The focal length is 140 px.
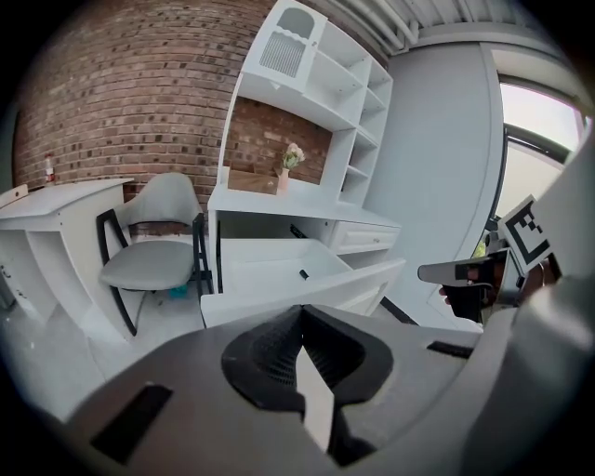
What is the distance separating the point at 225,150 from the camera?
28.37 inches

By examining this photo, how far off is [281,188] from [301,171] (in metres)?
0.29

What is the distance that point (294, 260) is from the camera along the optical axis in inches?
18.74

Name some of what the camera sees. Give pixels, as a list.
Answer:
- drawer (298, 290)

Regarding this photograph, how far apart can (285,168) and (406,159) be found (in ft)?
3.28

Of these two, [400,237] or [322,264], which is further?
[400,237]

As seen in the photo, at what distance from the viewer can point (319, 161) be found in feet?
3.43

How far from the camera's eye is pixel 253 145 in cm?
78.4

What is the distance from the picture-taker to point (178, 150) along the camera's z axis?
1.930 feet

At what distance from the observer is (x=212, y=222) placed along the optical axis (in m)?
0.30

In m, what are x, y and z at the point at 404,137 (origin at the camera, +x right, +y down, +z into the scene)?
(0.907, -0.848, 0.883)

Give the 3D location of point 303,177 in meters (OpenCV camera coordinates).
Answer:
(0.037, -0.461, 1.049)

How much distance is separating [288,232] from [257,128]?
27.27 inches

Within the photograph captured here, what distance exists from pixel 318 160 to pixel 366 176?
0.40 meters

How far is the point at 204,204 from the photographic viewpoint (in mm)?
800

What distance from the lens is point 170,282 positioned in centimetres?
37.9

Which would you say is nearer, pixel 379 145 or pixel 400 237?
pixel 379 145
